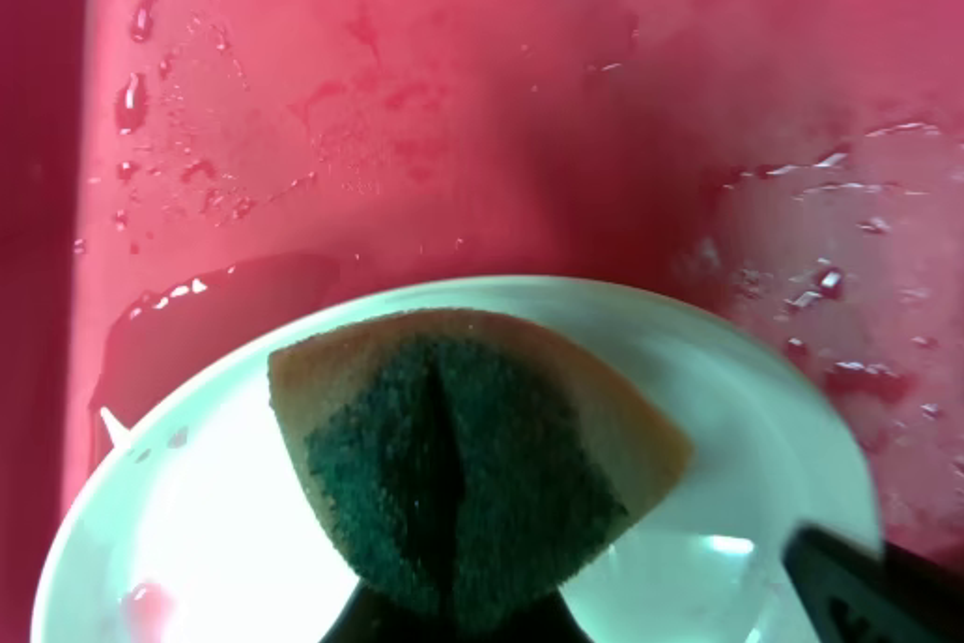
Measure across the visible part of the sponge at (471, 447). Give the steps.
Actual size: about 4.2 cm
Endpoints: (362, 321), (576, 569)
Size in pixels = sqrt((576 - 362)^2 + (569 - 321)^2) = 328 px
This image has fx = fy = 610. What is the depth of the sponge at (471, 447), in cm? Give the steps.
Depth = focal length * actual size / size in pixels = 610 * 4.2 / 328 = 7.8 cm
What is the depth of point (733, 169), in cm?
12.5
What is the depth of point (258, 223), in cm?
11.5
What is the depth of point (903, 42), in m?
0.120
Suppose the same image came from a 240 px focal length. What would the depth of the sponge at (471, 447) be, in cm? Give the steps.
Depth = focal length * actual size / size in pixels = 240 * 4.2 / 328 = 3.1 cm
